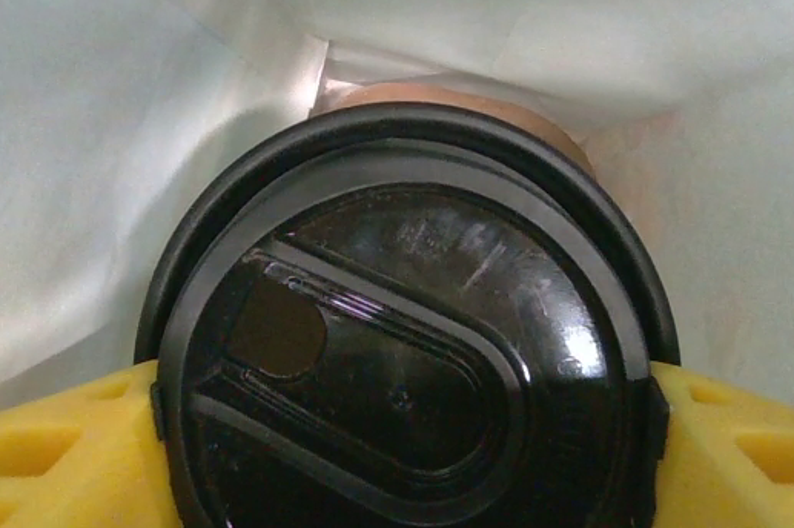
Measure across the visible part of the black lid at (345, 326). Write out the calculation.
Real size ~ 7.5 cm
Endpoints: (142, 326), (671, 326)
Size in pixels = 671 - 142 = 529 px
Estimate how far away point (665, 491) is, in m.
0.08
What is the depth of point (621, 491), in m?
0.08
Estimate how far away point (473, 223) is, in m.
0.08
